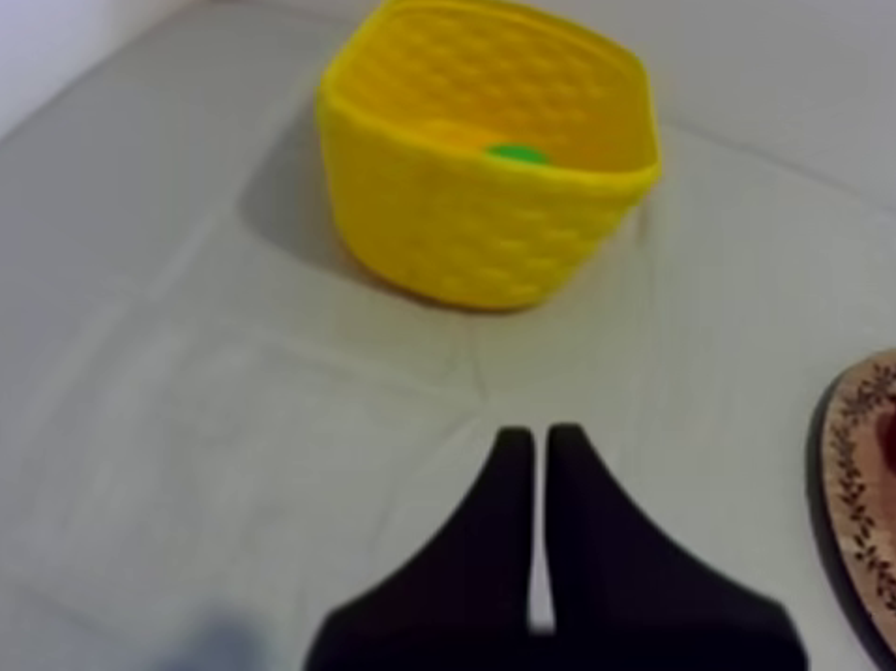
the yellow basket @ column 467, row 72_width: 6.8 inches.
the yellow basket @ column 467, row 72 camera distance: 21.0 inches.
